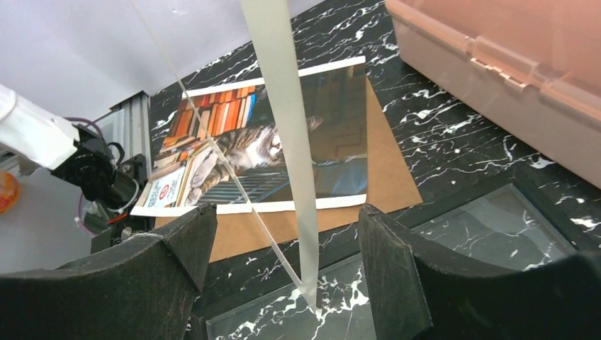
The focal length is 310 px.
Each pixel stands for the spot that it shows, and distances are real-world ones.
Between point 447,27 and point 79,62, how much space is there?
2.293 ft

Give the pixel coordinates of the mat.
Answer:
(388, 170)

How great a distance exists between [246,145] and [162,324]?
455 millimetres

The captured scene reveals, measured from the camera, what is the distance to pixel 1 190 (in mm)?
634

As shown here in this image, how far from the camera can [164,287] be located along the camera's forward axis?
0.091 m

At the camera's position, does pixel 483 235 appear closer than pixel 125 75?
Yes

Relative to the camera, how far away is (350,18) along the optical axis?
63.9cm

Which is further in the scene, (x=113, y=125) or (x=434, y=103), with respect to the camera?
(x=113, y=125)

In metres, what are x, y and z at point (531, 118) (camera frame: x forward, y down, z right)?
(0.337, -0.060, 0.256)

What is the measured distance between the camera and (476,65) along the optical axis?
13.48 inches

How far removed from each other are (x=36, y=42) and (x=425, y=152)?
0.736 metres

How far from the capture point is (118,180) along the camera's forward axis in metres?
0.503

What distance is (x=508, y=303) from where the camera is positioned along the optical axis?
0.048 m

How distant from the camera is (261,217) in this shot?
44.4 centimetres

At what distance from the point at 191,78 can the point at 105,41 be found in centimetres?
17.7

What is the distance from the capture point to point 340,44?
601 mm

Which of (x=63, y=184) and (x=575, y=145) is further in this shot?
(x=63, y=184)

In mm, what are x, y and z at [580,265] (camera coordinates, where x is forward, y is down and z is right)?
(36, 11, 33)
